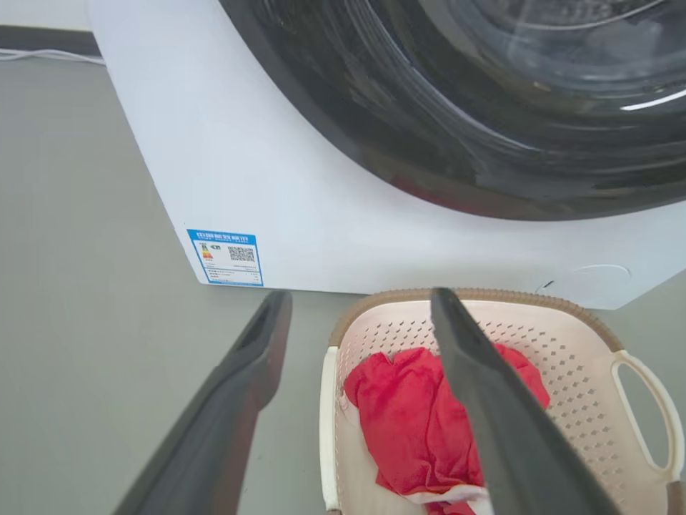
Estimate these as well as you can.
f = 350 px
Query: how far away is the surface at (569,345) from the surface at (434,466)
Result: Around 19.2 centimetres.
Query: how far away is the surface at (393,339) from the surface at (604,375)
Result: Around 21.8 centimetres.
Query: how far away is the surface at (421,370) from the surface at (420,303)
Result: Around 8.8 centimetres.
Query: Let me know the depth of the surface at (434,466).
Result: Around 32.4 centimetres.
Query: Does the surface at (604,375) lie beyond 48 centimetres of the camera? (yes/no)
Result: No.
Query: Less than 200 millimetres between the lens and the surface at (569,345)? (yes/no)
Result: No.
